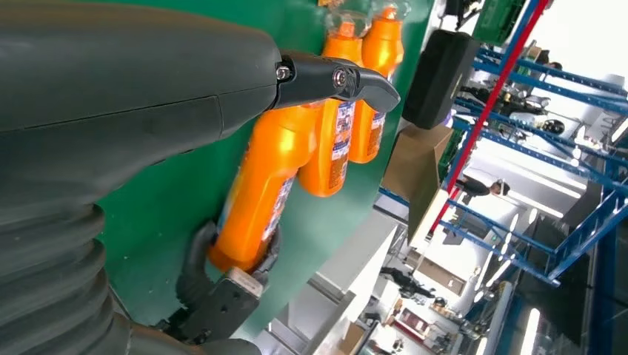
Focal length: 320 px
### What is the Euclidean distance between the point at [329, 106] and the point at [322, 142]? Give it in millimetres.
60

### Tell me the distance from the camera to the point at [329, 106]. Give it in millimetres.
468

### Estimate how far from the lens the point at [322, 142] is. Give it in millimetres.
499

